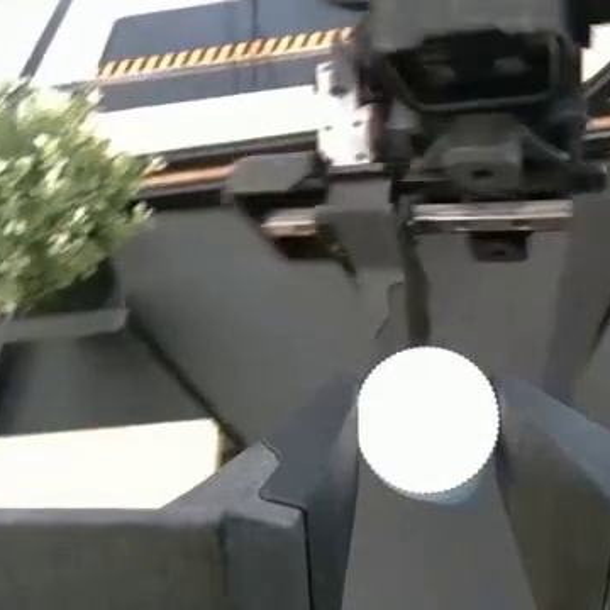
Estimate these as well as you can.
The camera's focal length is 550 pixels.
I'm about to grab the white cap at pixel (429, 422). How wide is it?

Approximately 26 millimetres.

